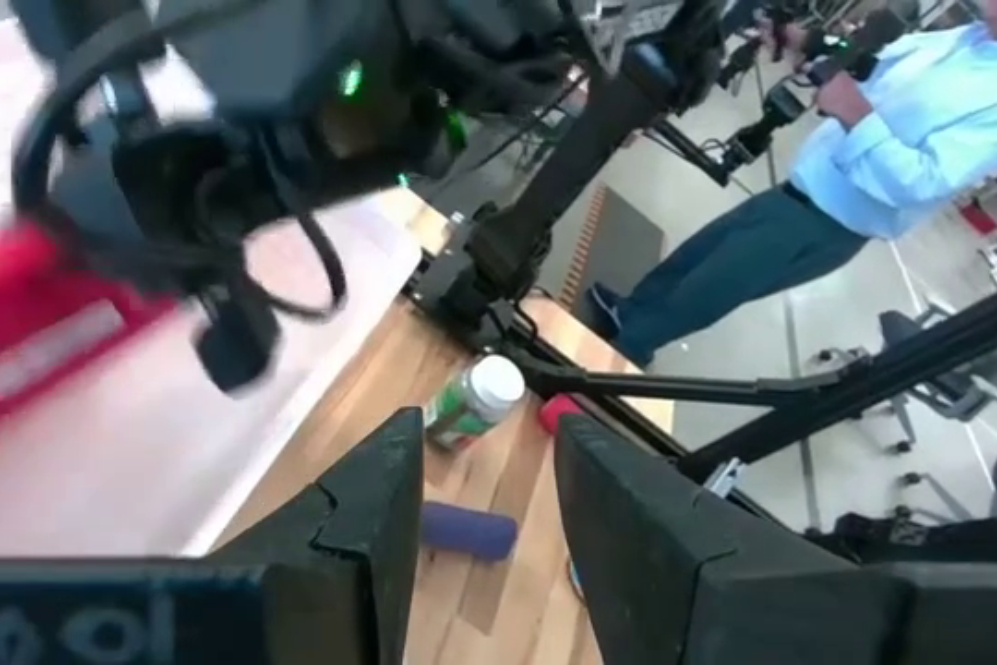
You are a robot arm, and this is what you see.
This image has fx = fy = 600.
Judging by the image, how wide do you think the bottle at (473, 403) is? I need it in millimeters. 61
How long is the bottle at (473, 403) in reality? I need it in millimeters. 121
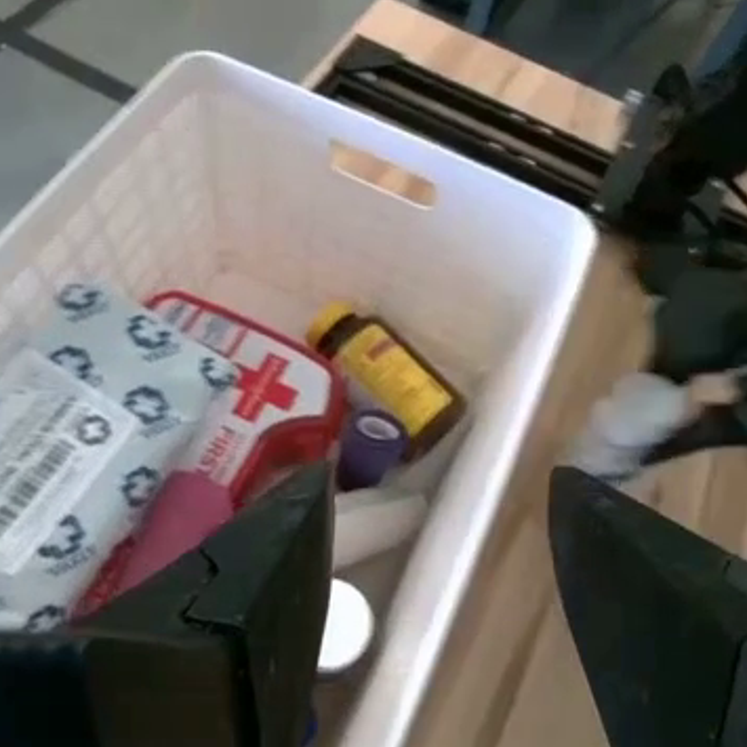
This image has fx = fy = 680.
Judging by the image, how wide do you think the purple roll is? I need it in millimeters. 43
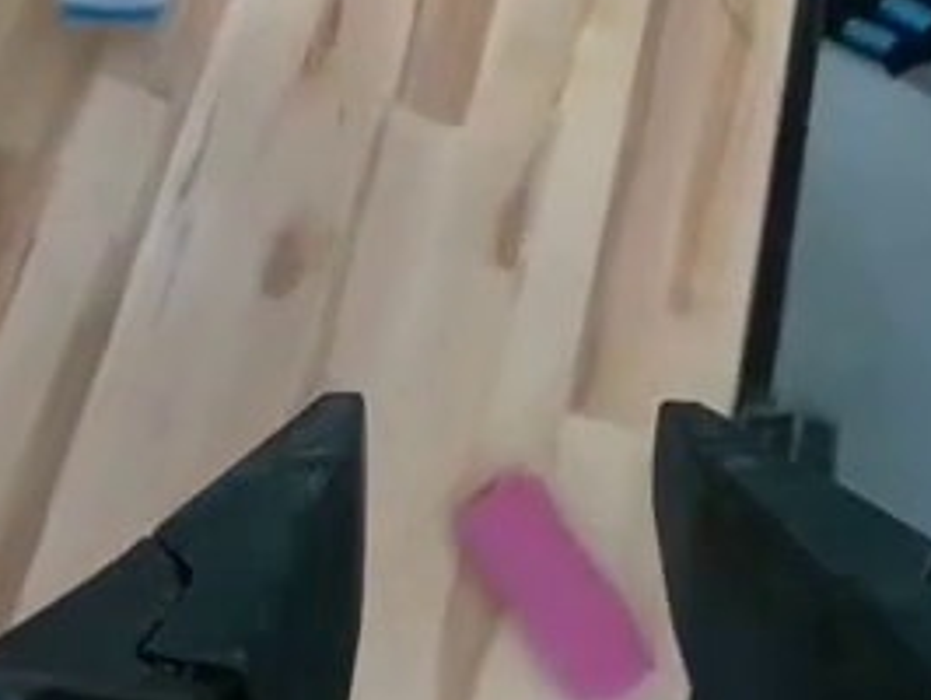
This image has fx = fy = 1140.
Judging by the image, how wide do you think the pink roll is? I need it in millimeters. 44
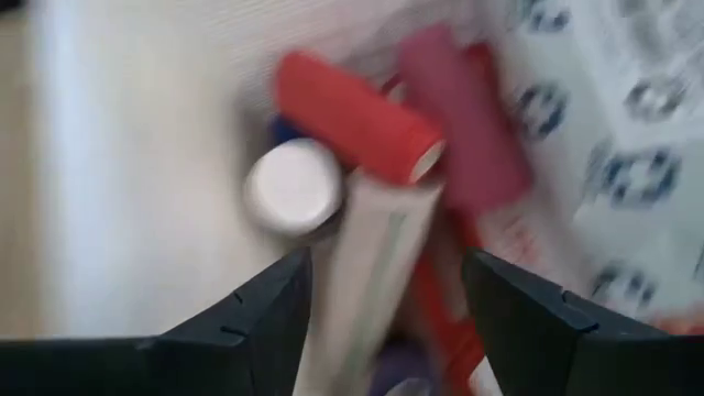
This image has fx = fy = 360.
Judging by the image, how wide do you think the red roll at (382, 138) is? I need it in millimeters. 40
